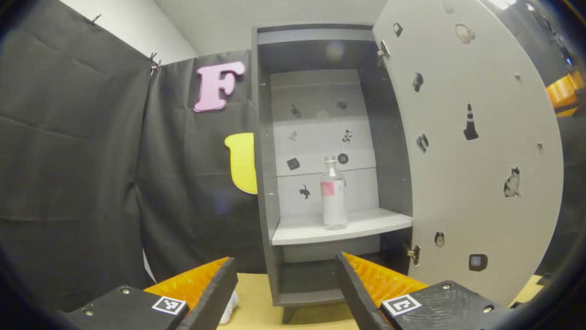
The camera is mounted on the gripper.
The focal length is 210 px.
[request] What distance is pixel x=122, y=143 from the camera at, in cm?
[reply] 92 cm
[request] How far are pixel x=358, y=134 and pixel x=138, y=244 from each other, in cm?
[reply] 134 cm
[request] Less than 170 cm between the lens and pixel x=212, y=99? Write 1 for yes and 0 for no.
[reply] 1
